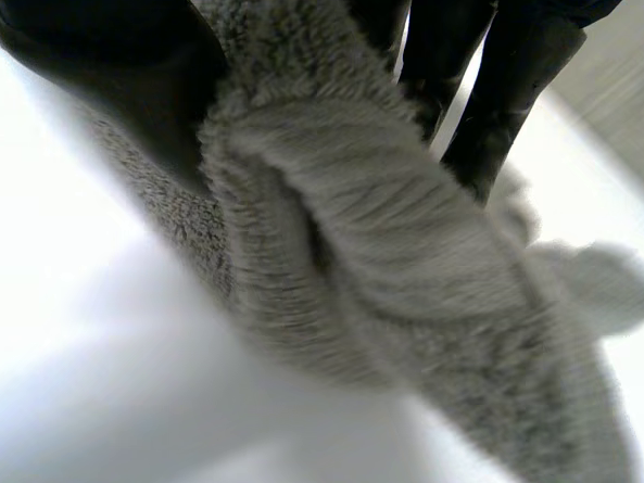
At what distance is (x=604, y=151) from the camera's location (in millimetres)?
590

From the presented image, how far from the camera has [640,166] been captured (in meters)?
0.564

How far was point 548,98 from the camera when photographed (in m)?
0.629

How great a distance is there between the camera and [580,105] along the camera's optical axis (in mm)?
610

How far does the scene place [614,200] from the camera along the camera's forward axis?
0.501 metres

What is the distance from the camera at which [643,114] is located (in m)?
0.556

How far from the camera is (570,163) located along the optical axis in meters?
0.513

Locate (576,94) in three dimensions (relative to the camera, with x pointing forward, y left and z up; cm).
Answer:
(61.4, -36.2, 20.9)

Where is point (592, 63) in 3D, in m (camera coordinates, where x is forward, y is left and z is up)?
(0.594, -0.373, 0.246)

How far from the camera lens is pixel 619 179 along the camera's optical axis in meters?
0.553

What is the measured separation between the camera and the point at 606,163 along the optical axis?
56.6cm
